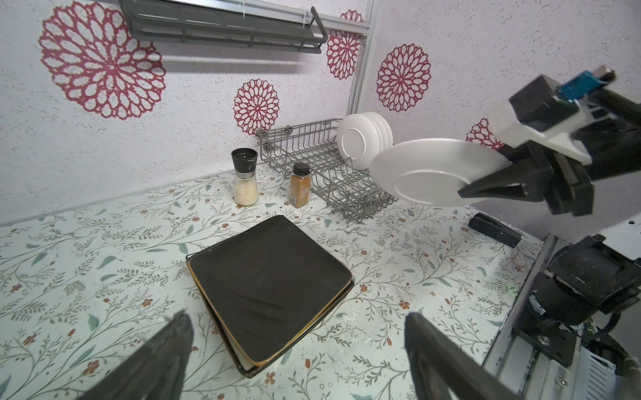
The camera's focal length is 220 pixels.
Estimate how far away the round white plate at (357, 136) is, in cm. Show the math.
True size ≈ 15.4 cm
Edge pixels: (344, 159), (370, 120)
Size in pixels = sqrt((370 - 344)^2 + (159 - 120)^2) = 47 px
Depth = focal length * true size / size in pixels = 220 * 15.4 / 47 = 72.1 cm
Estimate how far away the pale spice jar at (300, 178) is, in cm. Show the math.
True size ≈ 11.3 cm
Edge pixels: (298, 207), (302, 162)
Size in pixels = sqrt((302 - 298)^2 + (207 - 162)^2) = 45 px
Depth = focal length * true size / size in pixels = 220 * 11.3 / 45 = 55.2 cm
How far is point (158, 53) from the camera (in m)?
0.533
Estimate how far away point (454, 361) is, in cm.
6.8
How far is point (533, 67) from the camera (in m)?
0.565
